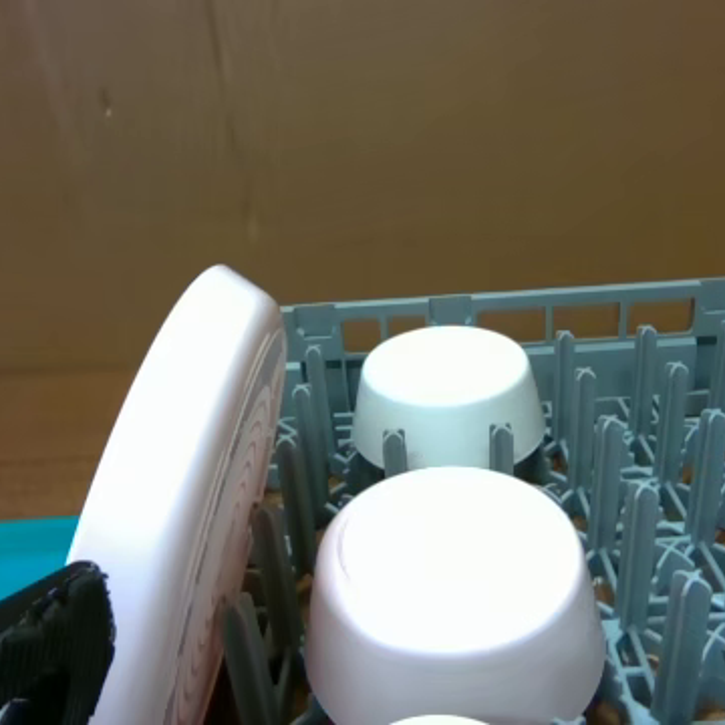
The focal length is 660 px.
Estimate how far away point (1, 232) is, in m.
0.581
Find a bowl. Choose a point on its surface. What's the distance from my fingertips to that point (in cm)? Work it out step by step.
Where the fingertips would meet: pixel (417, 599), depth ≈ 9.5 cm
Bowl: pixel (454, 615), depth ≈ 21.0 cm
Ahead = object depth - fingertip depth = 21.0 - 9.5 = 11.5 cm
Right of the fingertips ≈ 1.1 cm
Down from the fingertips ≈ 4.8 cm
Distance = √(ahead² + right² + down²) = √(11.5² + 1.1² + 4.8²) = 12.5 cm
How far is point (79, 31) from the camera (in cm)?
51.2
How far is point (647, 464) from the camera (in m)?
0.412
